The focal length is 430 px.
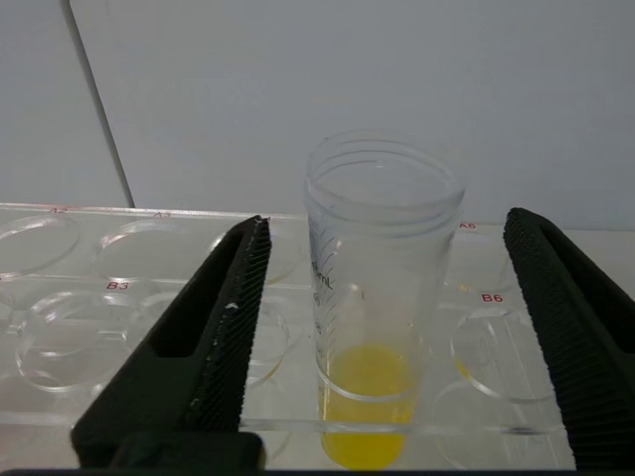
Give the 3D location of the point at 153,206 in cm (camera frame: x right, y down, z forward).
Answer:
(-10.3, -2.0, 28.3)

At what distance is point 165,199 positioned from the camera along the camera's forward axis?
279mm

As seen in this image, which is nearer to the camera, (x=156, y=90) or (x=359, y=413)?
(x=359, y=413)

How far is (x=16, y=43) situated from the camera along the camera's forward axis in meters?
0.227

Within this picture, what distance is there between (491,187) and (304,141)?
11.7 cm

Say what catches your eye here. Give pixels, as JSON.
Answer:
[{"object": "yellow-pigment test tube", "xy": [369, 318]}]

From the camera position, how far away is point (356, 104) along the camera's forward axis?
0.759 ft

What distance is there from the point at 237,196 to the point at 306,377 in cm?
13.4

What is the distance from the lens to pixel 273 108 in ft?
0.776

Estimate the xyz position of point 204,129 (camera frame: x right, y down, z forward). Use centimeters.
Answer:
(-6.3, -6.0, 24.8)

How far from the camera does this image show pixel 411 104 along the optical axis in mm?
230

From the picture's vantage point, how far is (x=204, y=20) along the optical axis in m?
0.212

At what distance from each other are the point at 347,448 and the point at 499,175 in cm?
19.4

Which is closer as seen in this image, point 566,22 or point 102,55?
point 566,22

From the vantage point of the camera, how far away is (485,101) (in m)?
0.225

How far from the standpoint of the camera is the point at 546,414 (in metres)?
0.166

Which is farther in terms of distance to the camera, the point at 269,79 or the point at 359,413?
the point at 269,79

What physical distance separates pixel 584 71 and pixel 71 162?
11.48 inches
